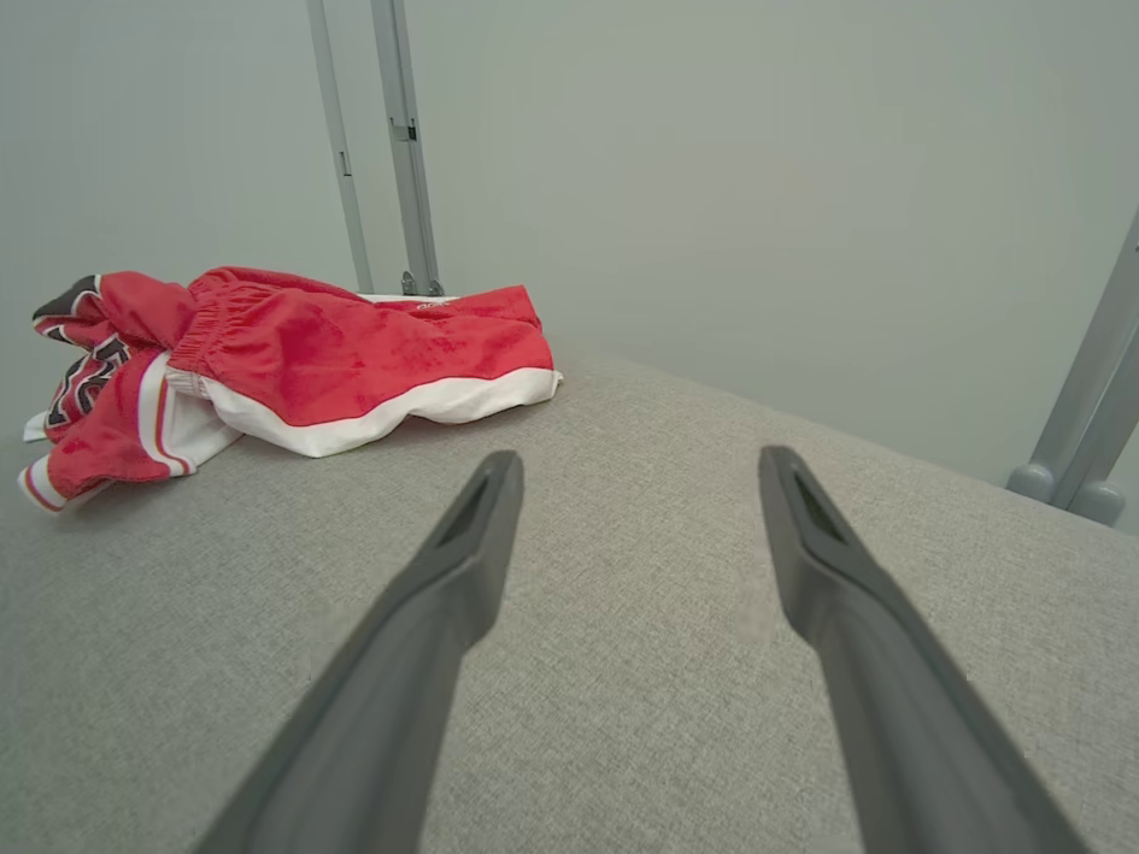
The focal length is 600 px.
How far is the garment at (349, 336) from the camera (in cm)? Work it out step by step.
Actual size ≈ 34.0 cm
Endpoints: (54, 399), (529, 299)
Apparent size = √((529 - 54)² + (399 - 299)²) = 485 px
Depth = focal length · actual size / apparent size = 600 · 34.0 / 485 = 42.1 cm
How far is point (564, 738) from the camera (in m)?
0.21
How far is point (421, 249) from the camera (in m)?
1.07
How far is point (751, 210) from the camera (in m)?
0.70
